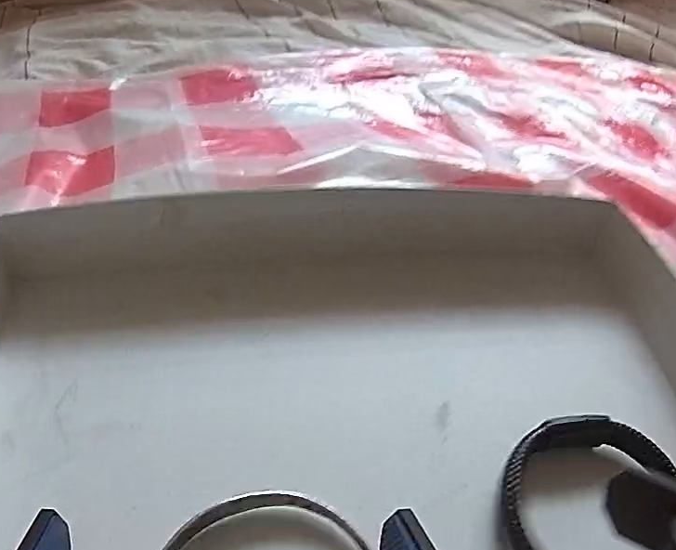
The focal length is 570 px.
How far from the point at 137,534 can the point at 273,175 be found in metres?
0.210

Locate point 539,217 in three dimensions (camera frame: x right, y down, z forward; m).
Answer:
(0.096, -0.029, 0.260)

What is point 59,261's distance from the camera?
21.4 centimetres

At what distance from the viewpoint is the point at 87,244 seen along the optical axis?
0.215 meters

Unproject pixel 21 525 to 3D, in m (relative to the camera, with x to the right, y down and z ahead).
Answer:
(-0.094, 0.074, 0.141)

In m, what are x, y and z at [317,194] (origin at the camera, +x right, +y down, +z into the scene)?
(-0.008, -0.032, 0.231)

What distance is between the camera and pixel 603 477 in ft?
0.605

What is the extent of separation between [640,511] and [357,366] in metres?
0.117

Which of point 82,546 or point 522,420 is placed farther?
point 522,420

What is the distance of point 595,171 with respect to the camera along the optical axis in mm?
349

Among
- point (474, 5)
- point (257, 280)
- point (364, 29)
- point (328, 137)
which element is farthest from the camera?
point (474, 5)

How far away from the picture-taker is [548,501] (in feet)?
0.572

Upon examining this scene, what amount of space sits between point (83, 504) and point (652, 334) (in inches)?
9.74

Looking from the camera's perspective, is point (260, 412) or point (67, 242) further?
point (67, 242)

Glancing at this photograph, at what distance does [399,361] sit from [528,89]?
0.357 meters

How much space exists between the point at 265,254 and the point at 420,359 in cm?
7.7

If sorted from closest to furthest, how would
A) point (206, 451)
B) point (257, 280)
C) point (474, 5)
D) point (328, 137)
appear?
point (206, 451), point (257, 280), point (328, 137), point (474, 5)

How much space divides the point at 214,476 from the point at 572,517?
12.1cm

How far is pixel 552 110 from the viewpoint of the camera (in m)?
0.446

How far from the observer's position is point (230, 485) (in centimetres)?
16.3

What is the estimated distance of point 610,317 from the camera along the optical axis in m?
0.250

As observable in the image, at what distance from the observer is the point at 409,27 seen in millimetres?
603

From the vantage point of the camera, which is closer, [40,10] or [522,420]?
[522,420]
